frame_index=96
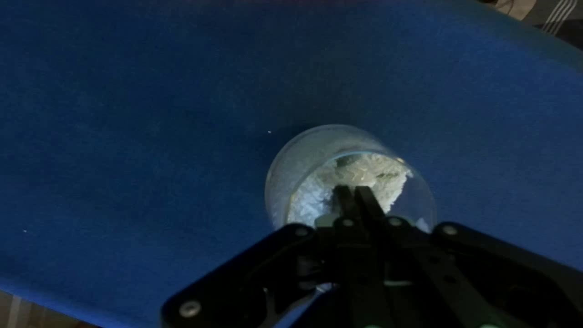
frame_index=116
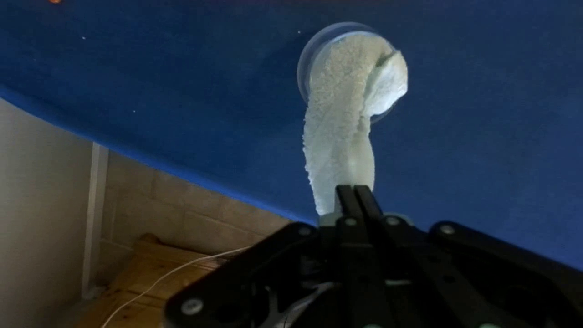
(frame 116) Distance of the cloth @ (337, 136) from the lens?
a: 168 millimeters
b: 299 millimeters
a
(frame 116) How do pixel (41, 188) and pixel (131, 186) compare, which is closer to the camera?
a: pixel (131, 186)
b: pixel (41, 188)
b
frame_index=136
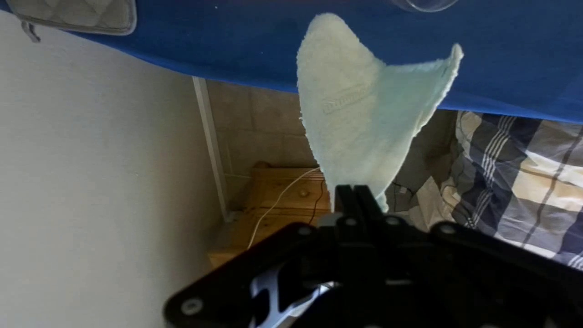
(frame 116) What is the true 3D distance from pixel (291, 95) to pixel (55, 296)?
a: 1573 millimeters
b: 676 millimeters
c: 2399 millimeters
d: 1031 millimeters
a
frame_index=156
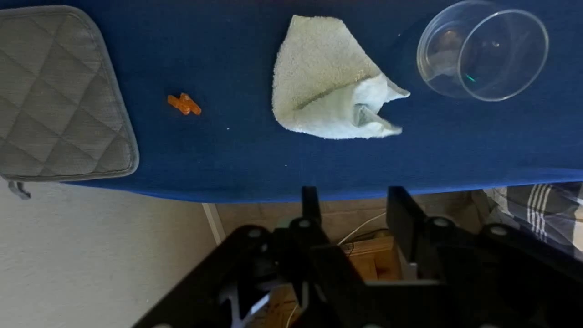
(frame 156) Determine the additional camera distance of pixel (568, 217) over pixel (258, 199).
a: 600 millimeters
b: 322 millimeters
b
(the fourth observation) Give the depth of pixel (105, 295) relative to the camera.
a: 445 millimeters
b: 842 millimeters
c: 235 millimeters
b
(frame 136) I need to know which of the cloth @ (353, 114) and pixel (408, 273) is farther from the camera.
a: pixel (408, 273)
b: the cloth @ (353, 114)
b
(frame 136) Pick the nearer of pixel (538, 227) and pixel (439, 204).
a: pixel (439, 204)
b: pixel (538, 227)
b
